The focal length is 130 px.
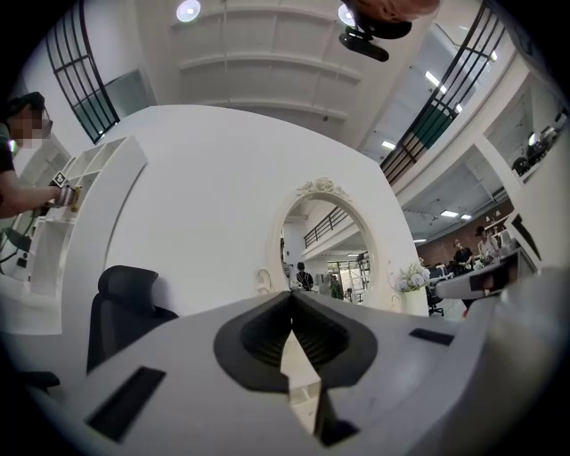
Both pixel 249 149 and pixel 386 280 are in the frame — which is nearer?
pixel 386 280

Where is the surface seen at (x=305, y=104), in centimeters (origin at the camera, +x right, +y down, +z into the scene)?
(55.9, -393.9, 342.3)

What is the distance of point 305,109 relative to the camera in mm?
3521

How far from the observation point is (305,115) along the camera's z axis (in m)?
3.67

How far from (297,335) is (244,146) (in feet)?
3.38

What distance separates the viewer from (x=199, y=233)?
1.773ft

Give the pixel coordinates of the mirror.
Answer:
(326,259)

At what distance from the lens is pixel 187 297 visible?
42.4 centimetres

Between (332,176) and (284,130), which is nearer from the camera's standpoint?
(332,176)

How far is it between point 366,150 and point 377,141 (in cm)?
57.2

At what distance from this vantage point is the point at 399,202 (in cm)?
243.7

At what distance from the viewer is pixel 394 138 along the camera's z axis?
3829mm

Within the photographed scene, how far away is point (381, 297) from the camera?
18.72 inches

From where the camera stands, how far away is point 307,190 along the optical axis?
61.4 cm

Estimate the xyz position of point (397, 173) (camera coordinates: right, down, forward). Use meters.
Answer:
(2.544, -1.245, 2.479)

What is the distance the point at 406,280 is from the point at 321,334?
29.28 inches

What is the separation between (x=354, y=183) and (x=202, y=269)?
3.225ft

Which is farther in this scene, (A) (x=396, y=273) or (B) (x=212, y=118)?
(B) (x=212, y=118)
